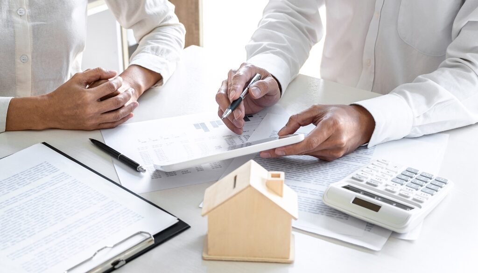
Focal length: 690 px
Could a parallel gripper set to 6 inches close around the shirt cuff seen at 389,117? Yes
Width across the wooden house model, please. I'd put it at 4.5 inches.
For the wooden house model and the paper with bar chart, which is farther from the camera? I'd go with the paper with bar chart.
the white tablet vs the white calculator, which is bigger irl Probably the white tablet.
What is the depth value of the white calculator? Estimated at 38.4 inches.
